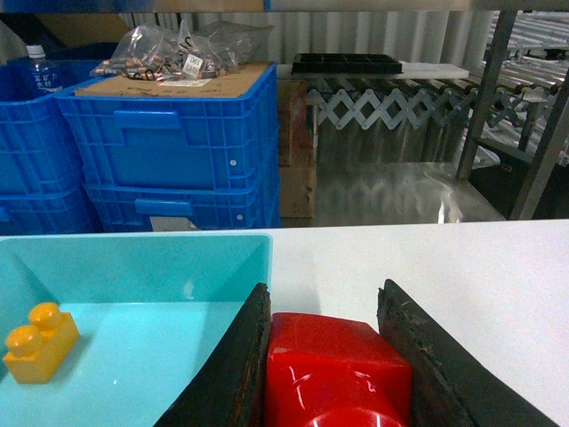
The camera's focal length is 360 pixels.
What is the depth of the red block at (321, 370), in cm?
7.9
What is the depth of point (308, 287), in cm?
48.7
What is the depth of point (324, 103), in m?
1.44
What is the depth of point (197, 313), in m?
0.44
